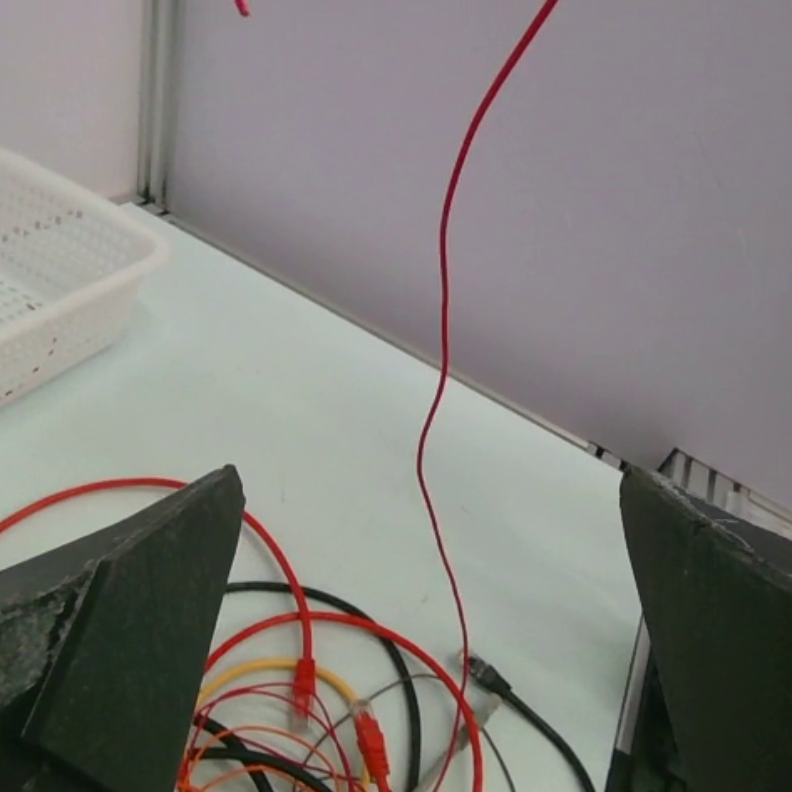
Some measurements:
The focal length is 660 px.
| gripper approach offset of the red plug near (369, 732) | 10 mm |
| hand lateral shift for the red plug near (369, 732) | 36 mm left |
